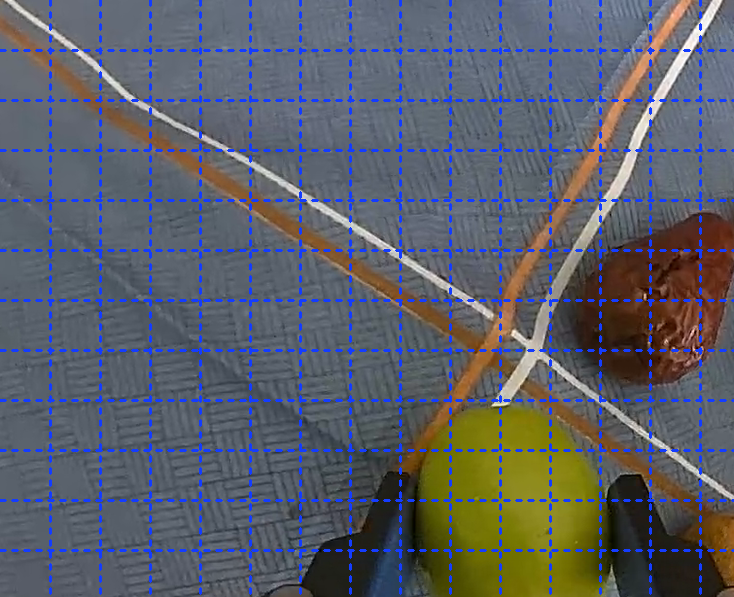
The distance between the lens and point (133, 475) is 12.1 centimetres.
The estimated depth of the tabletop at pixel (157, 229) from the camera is 13.4 centimetres.
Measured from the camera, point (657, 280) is 11.5 centimetres away.
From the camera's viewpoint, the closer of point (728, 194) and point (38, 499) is point (38, 499).
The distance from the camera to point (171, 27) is 14.7 centimetres.
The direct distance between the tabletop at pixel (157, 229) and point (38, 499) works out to 6.8 centimetres.
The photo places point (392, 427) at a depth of 12.7 centimetres.
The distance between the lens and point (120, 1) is 14.8 centimetres.
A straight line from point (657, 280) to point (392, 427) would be 6.6 centimetres long.
